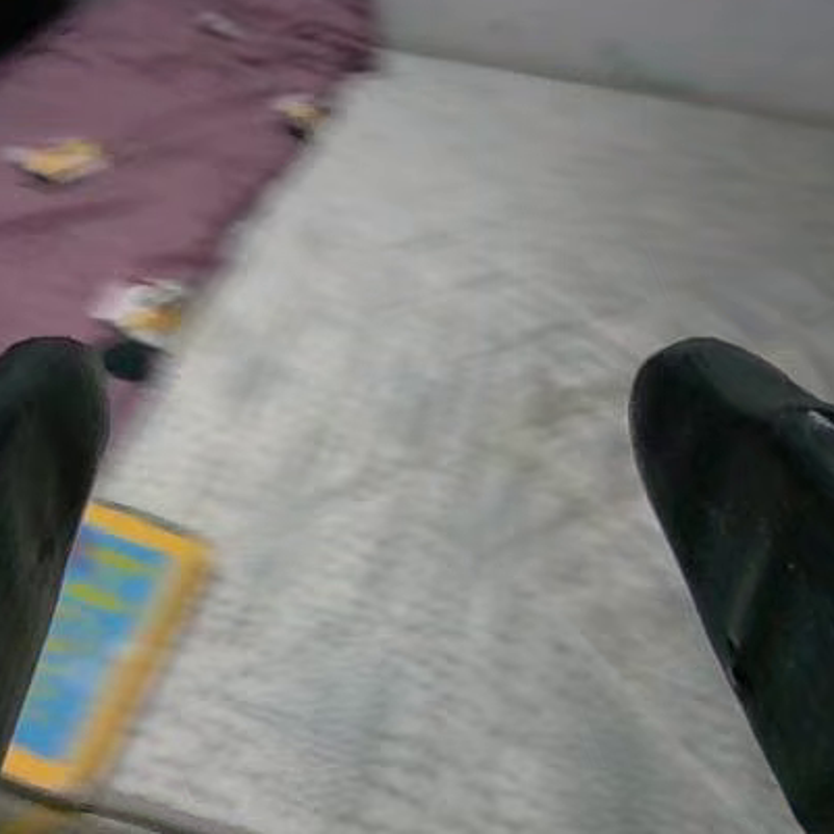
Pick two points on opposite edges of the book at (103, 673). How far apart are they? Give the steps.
Actual size: about 16.3 cm
Edge pixels: (64, 790), (155, 518)
Size in the image = sqrt((155 - 64)^2 + (790 - 518)^2) = 287 px
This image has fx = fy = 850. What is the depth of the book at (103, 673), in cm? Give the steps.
Depth = focal length * actual size / size in the image = 850 * 16.3 / 287 = 48.3 cm
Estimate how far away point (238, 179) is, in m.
0.950
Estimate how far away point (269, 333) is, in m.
0.754
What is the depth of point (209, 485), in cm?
59.8
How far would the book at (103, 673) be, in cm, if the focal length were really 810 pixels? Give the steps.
Depth = focal length * actual size / size in the image = 810 * 16.3 / 287 = 46.0 cm
